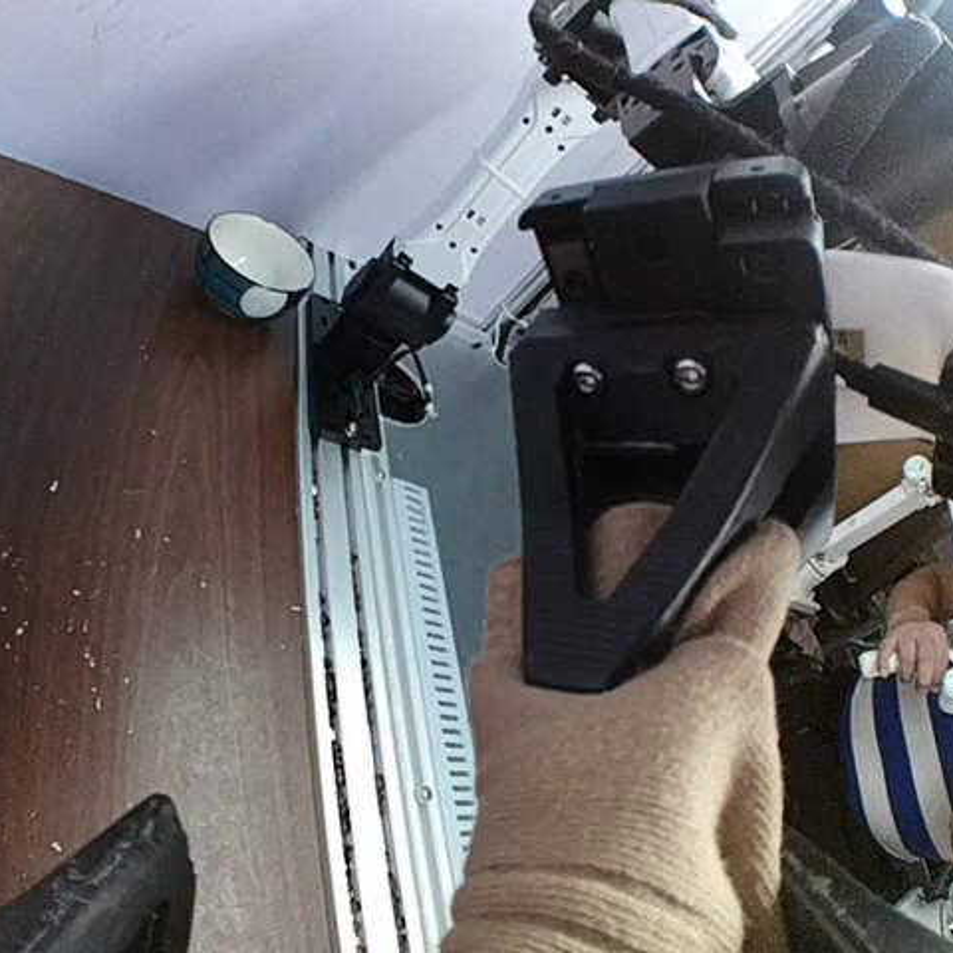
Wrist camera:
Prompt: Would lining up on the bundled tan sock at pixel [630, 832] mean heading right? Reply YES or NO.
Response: YES

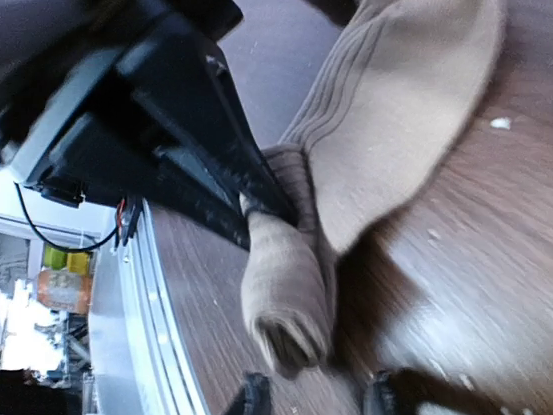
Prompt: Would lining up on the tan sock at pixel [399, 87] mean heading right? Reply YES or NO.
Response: YES

